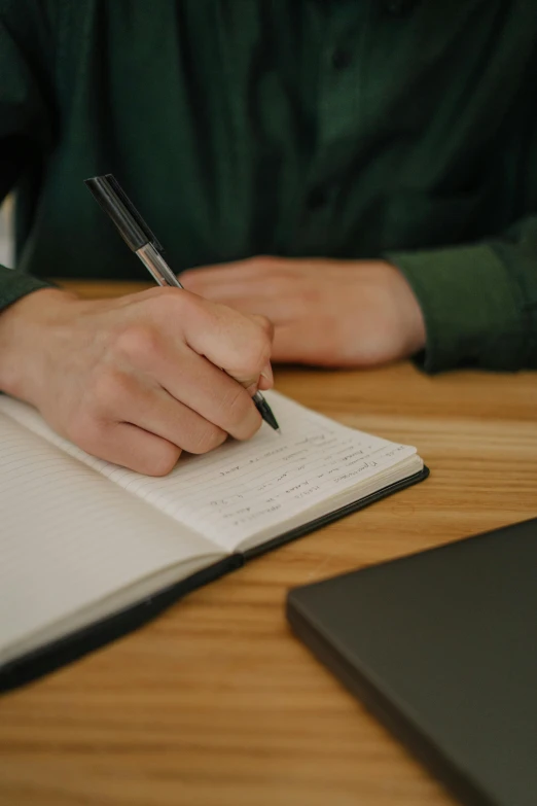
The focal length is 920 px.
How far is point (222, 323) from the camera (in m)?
0.364
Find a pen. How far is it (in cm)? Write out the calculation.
Location: (148, 248)
Edge pixels: (95, 176), (278, 431)
Size in pixels = sqrt((278 - 95)**2 + (431 - 176)**2) = 314 px
True size ~ 13.5 cm
Distance = focal length * true size / size in pixels = 920 * 13.5 / 314 = 39.6 cm
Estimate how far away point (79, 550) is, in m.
0.319
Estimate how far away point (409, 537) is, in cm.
35.4
